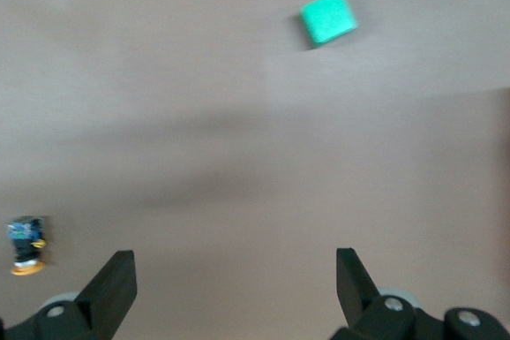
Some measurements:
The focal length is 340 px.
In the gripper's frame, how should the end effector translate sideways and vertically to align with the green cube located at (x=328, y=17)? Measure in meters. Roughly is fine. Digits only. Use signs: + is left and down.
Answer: (-0.10, -0.17)
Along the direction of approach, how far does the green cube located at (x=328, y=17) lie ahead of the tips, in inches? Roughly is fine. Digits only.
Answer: 11
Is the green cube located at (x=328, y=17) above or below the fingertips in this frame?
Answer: above
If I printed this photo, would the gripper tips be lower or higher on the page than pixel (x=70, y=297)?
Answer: higher
